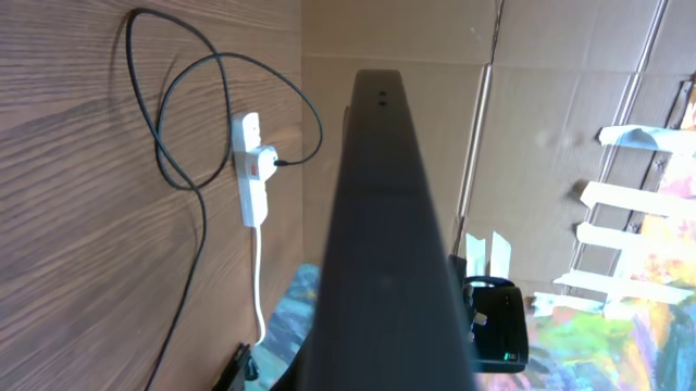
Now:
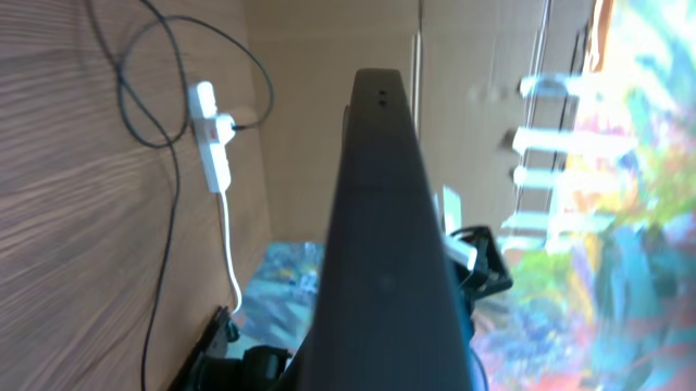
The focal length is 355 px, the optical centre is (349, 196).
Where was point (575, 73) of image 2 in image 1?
[672, 126]
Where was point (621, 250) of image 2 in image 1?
[694, 328]
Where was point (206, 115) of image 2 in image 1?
[248, 149]
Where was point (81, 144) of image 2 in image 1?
[107, 203]
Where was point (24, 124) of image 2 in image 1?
[43, 193]
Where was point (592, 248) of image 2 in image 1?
[659, 320]
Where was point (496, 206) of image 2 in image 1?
[550, 261]
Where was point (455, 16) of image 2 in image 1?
[533, 50]
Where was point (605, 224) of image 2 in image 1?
[680, 296]
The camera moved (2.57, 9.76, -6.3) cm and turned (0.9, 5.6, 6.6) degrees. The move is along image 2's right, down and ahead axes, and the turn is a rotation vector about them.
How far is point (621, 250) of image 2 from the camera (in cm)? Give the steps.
In image 1: (694, 328)
Lens distortion: small
Without the rotation = (694, 328) rotated by (-0.9, -5.6, -6.6) degrees = (645, 287)
Parallax in y = 287 - 250 = 37 px
Pixels from centre = 287 - 196 = 91 px
Depth = (focal length * move down - pixels from centre * move ahead) / parallax = (355 * 9.76 - 91 * (-6.3)) / 37 = (3464.8 - (-573.3)) / 37 = 4038.1 / 37 = 109.1 cm
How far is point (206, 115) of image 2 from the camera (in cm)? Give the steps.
In image 1: (248, 149)
Lens distortion: small
Without the rotation = (248, 149) rotated by (-0.9, -5.6, -6.6) degrees = (205, 167)
Parallax in y = 167 - 115 = 52 px
Pixels from centre = 167 - 196 = -29 px
Depth = (focal length * move down - pixels from centre * move ahead) / parallax = (355 * 9.76 - (-29) * (-6.3)) / 52 = (3464.8 - 182.7) / 52 = 3282.1 / 52 = 63.1 cm
